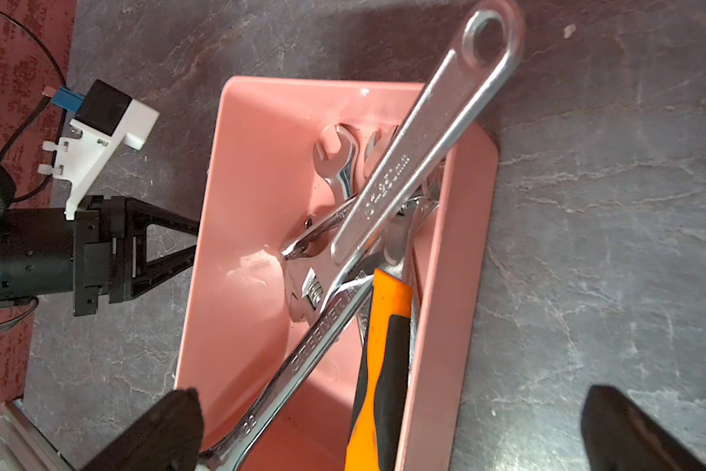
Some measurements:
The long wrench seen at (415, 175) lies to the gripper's right.
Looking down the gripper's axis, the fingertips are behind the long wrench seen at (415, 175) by 10 centimeters.
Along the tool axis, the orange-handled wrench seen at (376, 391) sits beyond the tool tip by 7 centimeters.
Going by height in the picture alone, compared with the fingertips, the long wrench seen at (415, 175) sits higher.
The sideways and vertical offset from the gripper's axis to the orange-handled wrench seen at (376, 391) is 1 centimeter to the left and 9 centimeters down.
